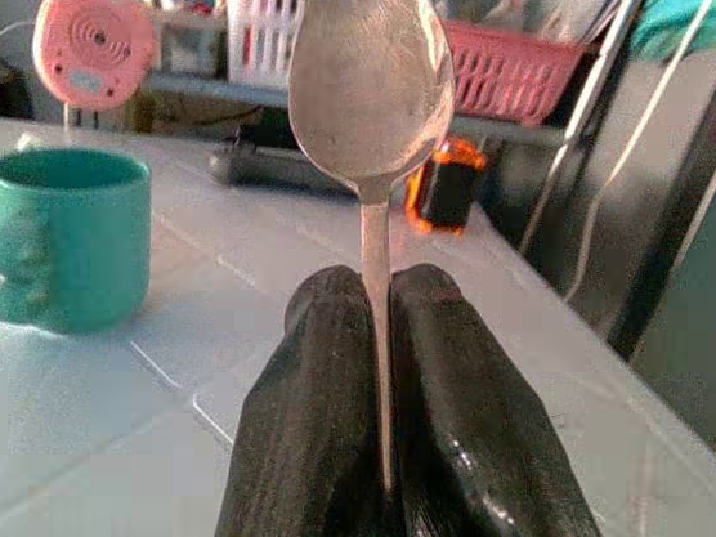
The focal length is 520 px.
- farther one between the surface at 668,81 and the surface at 58,57: surface at 668,81
- farther one between the surface at 635,412 and the surface at 41,528: surface at 635,412
- farther one between the surface at 18,308 and the surface at 537,7: surface at 537,7
- depth reading for the surface at 714,195 (inches): 24.8
- 3D dist the surface at 58,57 to the surface at 41,528 (inches): 22.6
- direct distance the surface at 635,412–the surface at 537,7 (inches): 26.2
